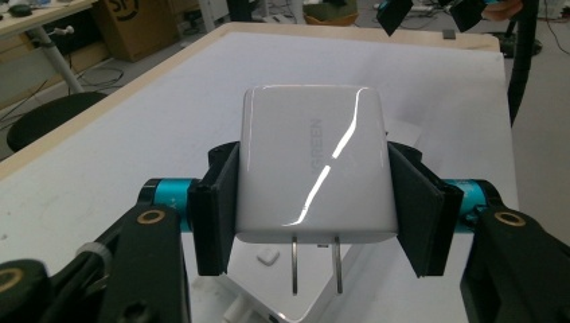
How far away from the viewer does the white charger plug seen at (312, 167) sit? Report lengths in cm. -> 9.1
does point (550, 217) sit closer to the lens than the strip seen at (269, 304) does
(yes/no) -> no
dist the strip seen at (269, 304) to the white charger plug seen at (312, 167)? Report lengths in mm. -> 120
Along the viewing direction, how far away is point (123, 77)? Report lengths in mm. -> 2027
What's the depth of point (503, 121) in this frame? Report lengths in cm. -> 32.5
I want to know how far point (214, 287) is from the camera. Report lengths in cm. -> 21.7
